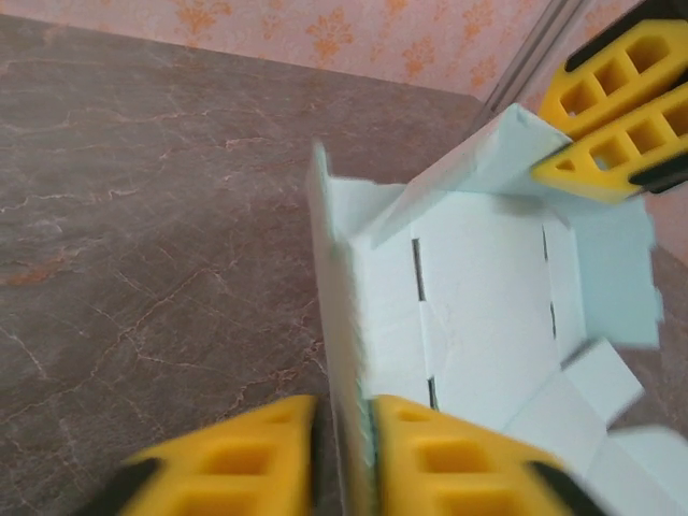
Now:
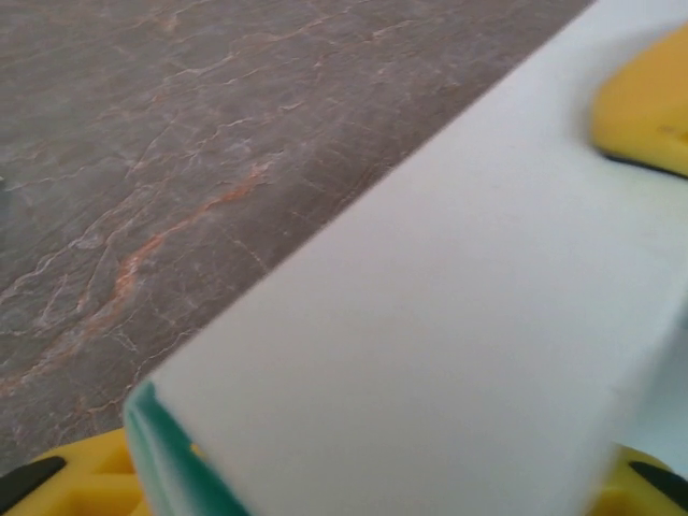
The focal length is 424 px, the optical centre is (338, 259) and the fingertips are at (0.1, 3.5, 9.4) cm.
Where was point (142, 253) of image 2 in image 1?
out of view
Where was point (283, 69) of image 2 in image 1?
[124, 152]
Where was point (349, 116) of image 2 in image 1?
[185, 215]
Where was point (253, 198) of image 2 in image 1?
[50, 286]
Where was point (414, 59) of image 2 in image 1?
[260, 174]
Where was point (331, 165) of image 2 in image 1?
[154, 262]
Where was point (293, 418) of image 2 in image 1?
out of view
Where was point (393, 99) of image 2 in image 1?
[234, 207]
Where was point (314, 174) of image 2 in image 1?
[132, 270]
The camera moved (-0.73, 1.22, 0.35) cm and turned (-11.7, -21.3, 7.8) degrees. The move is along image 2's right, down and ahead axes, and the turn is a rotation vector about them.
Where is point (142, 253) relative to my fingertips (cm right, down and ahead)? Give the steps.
Same point in image 1: out of view, so can't triangulate
Estimated depth ≈ 17.6 cm
Right of the camera = (x − centre x) × depth / focal length = (142 − 338) × 17.6 / 424 = -8.1 cm
Down from the camera = (y − centre y) × depth / focal length = (253 − 259) × 17.6 / 424 = -0.2 cm
From the fingertips = (right, down, depth) − fingertips = (-8.1, -0.2, 17.6) − (0.1, 3.5, 9.4) = (-8.2, -3.7, 8.2) cm
Between the fingers? no
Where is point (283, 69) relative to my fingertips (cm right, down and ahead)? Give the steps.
Same point in image 1: (124, 152)
Lens distortion: small
Corrected for the turn = (124, 152) rotated by (11.7, 21.3, -7.8) degrees = (273, 91)
Shift in y = 91 − 69 = 22 px
Pixels from centre = 91 − 259 = -168 px
Depth = (focal length × move down − pixels from centre × move ahead) / shift = (424 × 1.22 − (-168) × 0.35) / 22 = (517.28 − (-58.8)) / 22 = 576.08 / 22 = 26.2 cm
Right of the camera = (x − centre x) × depth / focal length = (283 − 338) × 26.2 / 424 = -3.4 cm
Down from the camera = (y − centre y) × depth / focal length = (69 − 259) × 26.2 / 424 = -11.7 cm
From the fingertips = (right, down, depth) − fingertips = (-3.4, -11.7, 26.2) − (0.1, 3.5, 9.4) = (-3.5, -15.2, 16.8) cm
Between the fingers? no
